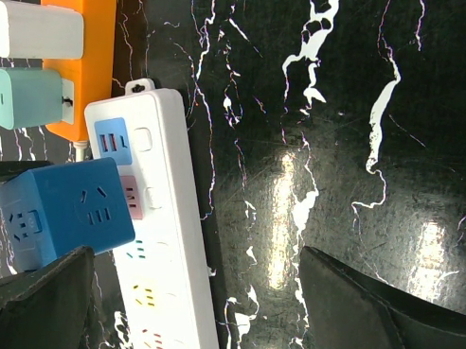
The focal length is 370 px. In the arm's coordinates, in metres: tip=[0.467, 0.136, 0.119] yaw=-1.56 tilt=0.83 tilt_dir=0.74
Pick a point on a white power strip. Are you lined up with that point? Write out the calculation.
White power strip: at (137, 129)
Where the gripper would land if lowered straight down: (297, 197)
Gap right in the image ≈ -0.104 m
Gap up in the image ≈ 0.040 m
Image right, in the arm's axes = (cos(yaw), sin(yaw)) = (cos(-1.56), sin(-1.56)) = (0.011, -1.000)
Image up, in the arm's axes = (-sin(yaw), cos(yaw)) = (1.000, 0.011)
Move = gap right × image right + gap up × image up = -0.104 × (0.011, -1.000) + 0.040 × (1.000, 0.011) = (0.039, 0.104) m
Target = tip + move = (0.467, 0.136) + (0.039, 0.104) = (0.506, 0.240) m
Length of the move = √(0.039² + 0.104²) = 0.111 m
Lined up (within 0.02 m)? 0.111 ≥ 0.02, so no
